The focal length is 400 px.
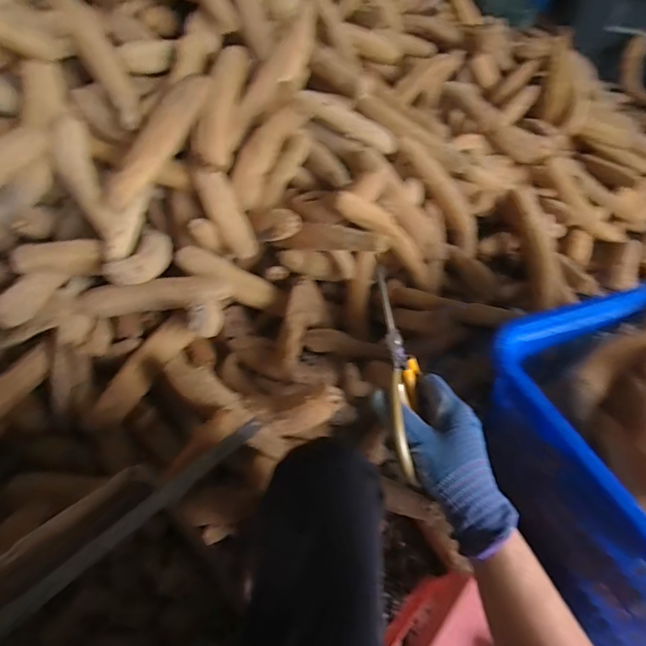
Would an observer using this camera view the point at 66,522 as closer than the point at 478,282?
Yes

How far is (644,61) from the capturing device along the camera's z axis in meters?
1.99

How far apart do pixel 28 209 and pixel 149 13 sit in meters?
0.74

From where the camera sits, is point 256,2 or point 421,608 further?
point 256,2

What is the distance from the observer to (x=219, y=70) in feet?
3.33

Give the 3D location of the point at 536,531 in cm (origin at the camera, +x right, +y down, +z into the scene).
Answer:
(38.0, 37.1, 72.0)

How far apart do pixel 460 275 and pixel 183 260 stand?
0.78m

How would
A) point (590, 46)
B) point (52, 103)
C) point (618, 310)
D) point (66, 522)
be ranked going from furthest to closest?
point (590, 46), point (52, 103), point (618, 310), point (66, 522)

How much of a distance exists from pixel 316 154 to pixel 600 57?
1.94 m

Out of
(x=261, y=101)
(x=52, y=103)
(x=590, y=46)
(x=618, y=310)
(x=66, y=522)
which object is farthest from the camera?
(x=590, y=46)

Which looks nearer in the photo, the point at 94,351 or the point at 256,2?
the point at 94,351

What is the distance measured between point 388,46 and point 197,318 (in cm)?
123.5

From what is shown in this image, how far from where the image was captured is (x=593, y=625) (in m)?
0.66

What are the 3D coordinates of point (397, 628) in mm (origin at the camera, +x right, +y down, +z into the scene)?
(119, 488, 645)

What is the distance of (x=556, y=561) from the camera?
682 mm

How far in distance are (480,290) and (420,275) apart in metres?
0.25

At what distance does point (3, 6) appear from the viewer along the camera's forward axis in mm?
869

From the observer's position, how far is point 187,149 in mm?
974

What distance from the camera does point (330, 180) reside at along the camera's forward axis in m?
1.20

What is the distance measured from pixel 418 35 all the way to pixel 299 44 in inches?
22.29

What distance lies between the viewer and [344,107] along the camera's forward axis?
117.2cm

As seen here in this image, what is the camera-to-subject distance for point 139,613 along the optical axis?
0.58 m

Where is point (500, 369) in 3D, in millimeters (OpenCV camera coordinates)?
(290, 76, 658)
